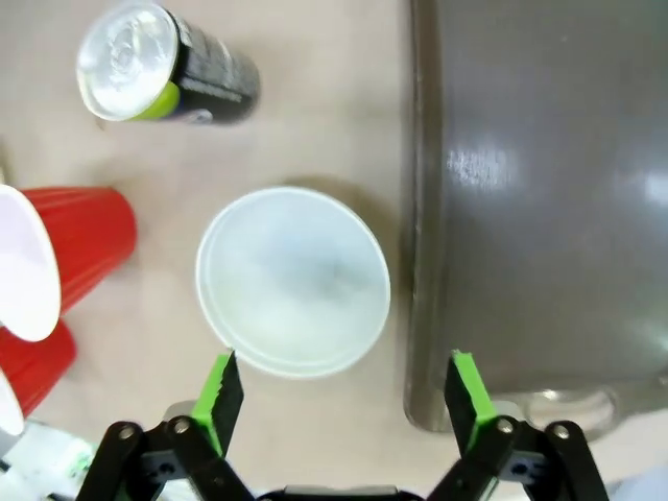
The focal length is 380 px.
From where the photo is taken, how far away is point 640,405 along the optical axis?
0.234m

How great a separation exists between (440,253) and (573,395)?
0.173 metres

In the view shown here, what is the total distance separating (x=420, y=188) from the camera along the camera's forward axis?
0.216 m

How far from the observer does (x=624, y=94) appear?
0.188 meters

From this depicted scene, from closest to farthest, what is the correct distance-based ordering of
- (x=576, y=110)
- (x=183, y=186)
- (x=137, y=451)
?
(x=137, y=451)
(x=576, y=110)
(x=183, y=186)

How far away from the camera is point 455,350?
25.6 centimetres

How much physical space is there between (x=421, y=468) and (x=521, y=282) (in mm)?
189

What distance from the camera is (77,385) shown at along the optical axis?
12.98 inches

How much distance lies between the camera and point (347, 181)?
0.235 m

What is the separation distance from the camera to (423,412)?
0.256 m

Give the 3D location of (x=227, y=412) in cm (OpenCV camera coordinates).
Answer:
(-3.6, 4.9, 11.1)

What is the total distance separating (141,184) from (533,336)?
1.012 feet

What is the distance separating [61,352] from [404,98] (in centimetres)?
36.7

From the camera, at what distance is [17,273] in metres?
0.162

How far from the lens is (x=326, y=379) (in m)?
0.280

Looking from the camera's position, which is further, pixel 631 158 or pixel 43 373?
pixel 43 373

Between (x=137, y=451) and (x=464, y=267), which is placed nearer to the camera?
(x=137, y=451)

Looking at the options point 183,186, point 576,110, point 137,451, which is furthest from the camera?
point 183,186

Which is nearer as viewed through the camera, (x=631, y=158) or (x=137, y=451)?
(x=137, y=451)

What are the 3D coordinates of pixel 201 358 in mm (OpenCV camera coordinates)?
(-112, 82, 290)

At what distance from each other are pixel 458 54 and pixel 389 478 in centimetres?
34.4

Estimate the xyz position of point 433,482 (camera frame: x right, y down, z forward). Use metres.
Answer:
(0.088, 0.208, 0.302)

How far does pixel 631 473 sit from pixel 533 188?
35.8 cm
